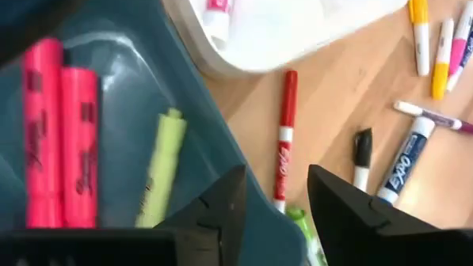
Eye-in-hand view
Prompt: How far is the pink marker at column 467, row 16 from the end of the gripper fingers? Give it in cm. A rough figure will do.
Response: 31

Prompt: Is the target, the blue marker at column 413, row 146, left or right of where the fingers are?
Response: right

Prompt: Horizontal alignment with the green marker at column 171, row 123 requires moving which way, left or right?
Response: left

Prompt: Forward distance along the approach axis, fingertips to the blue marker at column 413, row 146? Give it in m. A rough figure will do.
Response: 0.13

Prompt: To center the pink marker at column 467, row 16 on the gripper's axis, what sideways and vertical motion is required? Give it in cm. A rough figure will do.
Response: right: 22, up: 8

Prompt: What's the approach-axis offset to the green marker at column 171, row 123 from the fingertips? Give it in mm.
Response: 61

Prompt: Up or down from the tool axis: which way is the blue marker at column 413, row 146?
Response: down

